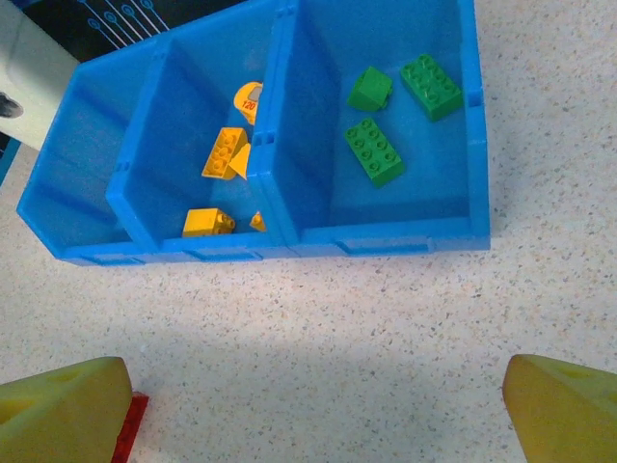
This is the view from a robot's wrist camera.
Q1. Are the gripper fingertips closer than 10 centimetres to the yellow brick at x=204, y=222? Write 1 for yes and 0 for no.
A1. 0

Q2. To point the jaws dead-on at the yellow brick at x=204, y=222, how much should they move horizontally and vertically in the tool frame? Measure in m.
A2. Left: 0.110 metres; down: 0.086 metres

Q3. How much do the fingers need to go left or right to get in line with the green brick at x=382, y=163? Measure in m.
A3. Right: 0.062 metres

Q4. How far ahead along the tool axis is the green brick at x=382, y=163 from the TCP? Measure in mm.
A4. Approximately 266 millimetres

